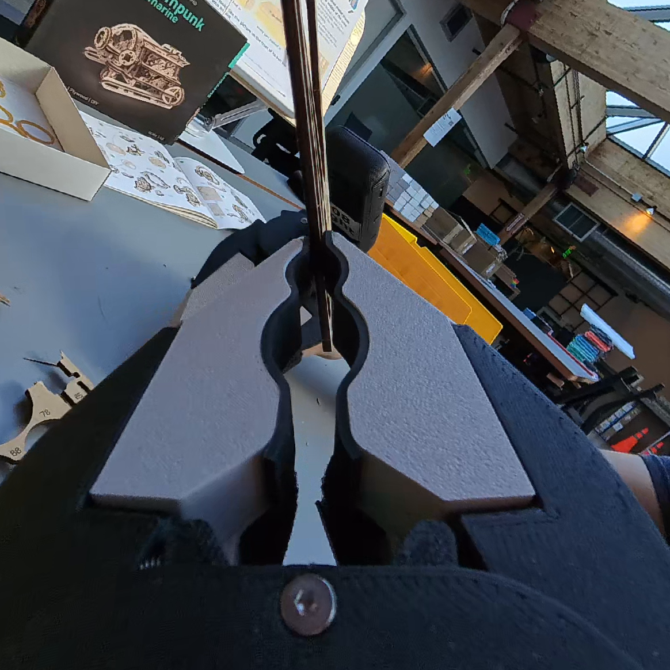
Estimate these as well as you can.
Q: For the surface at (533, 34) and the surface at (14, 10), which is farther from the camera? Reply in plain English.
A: I'd go with the surface at (533, 34).
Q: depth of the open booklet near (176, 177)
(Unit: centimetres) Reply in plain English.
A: It's 49.1cm away.
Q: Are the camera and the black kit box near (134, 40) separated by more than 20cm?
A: Yep.
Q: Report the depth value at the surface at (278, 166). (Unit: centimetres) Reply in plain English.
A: Roughly 316.7cm.
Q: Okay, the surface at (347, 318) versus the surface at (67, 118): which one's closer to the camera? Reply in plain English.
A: The surface at (347, 318), I think.
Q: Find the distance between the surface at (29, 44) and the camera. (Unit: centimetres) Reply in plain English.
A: Looks like 40.5cm.
